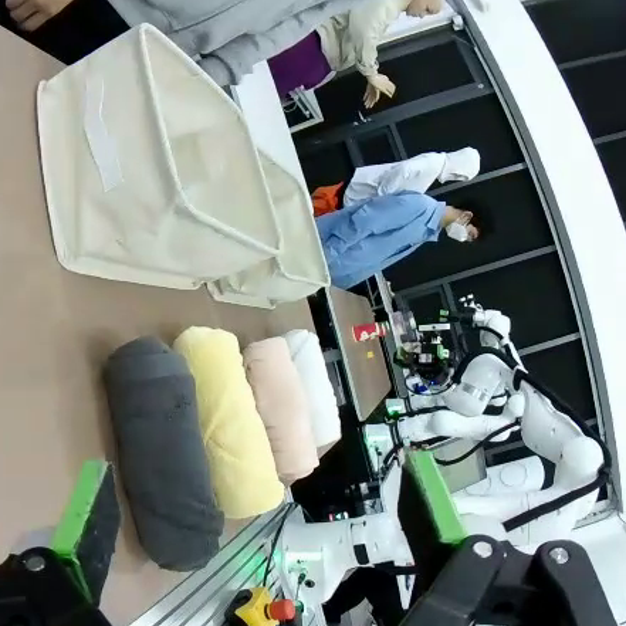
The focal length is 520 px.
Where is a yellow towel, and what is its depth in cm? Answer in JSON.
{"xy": [242, 463], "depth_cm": 55.1}
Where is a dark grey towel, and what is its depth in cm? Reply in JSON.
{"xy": [162, 466], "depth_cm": 42.3}
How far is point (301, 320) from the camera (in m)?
1.156
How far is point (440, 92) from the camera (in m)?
3.860
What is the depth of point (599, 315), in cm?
333.4
